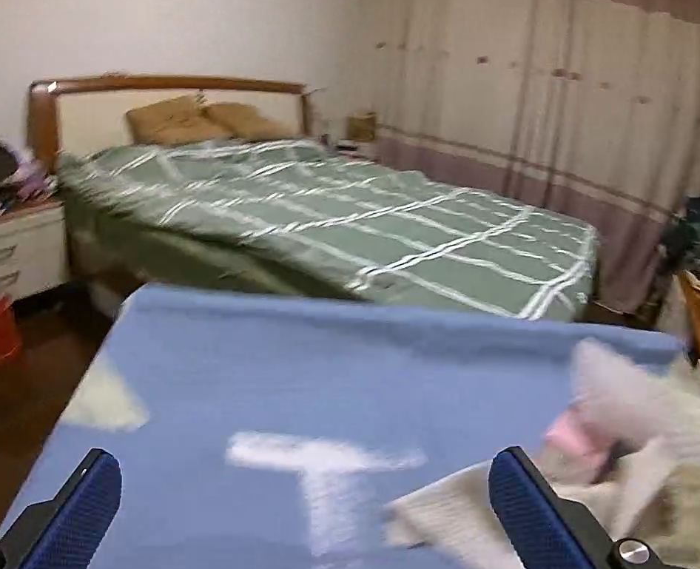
Query: Distance between the spot at pixel (630, 491) and the blue table at (186, 376) please
In m, please. No need to be exact. Answer in JSON.
Result: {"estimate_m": 0.3}
Query: I'm trying to figure out if the blue table at (186, 376) or the spot at pixel (491, 231) is closer to the camera. Which? Answer in JSON.
Result: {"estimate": "blue table at (186, 376)"}
Query: Distance, the spot at pixel (569, 66) to the spot at pixel (491, 231) in m? No need to be exact. Answer in JSON.
Result: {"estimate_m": 1.9}
